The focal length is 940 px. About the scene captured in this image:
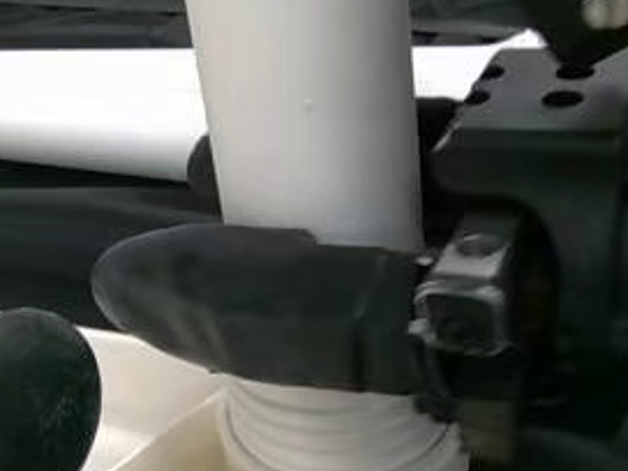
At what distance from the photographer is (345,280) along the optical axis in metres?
0.136

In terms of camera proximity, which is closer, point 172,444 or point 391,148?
point 391,148

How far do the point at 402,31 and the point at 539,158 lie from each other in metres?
0.030

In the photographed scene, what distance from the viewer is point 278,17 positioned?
0.134m

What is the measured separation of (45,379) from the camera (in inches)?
3.37

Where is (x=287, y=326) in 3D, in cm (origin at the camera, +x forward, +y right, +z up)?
(13.7, -0.4, -1.4)

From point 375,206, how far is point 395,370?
0.027 meters

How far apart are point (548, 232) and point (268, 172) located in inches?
1.69

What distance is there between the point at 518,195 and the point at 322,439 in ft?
0.213

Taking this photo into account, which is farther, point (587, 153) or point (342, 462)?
point (342, 462)

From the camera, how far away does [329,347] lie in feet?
0.446

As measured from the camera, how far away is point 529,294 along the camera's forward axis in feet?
0.437

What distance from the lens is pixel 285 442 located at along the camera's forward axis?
0.175 metres

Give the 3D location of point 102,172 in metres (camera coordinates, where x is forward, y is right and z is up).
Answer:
(0.363, -0.082, 0.025)

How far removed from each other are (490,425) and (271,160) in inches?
2.05

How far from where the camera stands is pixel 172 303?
0.146 meters

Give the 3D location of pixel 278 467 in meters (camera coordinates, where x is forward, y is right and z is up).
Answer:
(0.180, -0.007, -0.046)

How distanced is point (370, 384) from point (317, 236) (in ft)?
0.083

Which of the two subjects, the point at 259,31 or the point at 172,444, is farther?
the point at 172,444

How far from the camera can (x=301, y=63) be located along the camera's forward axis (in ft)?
0.448

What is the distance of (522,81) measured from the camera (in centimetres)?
14.5
